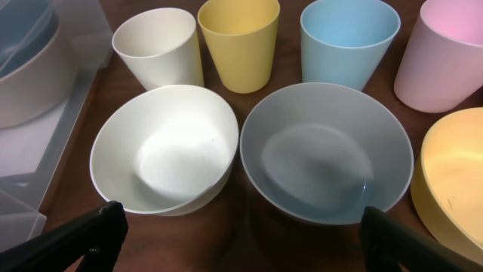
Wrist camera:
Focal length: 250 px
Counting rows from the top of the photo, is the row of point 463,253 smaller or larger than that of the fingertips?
larger
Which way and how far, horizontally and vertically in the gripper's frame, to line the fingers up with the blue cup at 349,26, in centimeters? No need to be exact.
10 centimeters to the right / 7 centimeters up
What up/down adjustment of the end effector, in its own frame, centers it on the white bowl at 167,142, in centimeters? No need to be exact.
4 centimeters down
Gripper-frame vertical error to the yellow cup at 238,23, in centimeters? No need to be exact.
7 centimeters up
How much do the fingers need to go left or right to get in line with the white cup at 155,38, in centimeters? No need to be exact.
9 centimeters to the left
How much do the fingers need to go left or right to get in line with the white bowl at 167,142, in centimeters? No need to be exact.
7 centimeters to the left
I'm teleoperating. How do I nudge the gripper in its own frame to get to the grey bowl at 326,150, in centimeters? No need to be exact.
8 centimeters to the right / 4 centimeters down / 13 centimeters forward
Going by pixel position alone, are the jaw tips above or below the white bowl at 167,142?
below
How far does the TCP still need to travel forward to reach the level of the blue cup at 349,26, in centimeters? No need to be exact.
18 centimeters
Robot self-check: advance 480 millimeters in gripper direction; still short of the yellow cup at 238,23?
no
